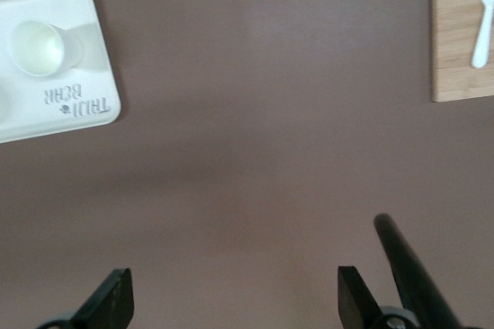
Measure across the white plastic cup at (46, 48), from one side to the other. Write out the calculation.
Physical size: about 8.0 cm
Edges: (46, 23), (46, 75)
Size in the image = 75 - 23 = 52 px
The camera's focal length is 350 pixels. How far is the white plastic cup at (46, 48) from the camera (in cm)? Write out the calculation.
Distance = focal length * physical size / size in the image = 350 * 8.0 / 52 = 53.8 cm
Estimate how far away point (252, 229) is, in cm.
64.0
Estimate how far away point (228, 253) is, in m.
0.651
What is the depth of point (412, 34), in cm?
56.2
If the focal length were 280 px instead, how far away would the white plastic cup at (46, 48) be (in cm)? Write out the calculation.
Distance = focal length * physical size / size in the image = 280 * 8.0 / 52 = 43.1 cm
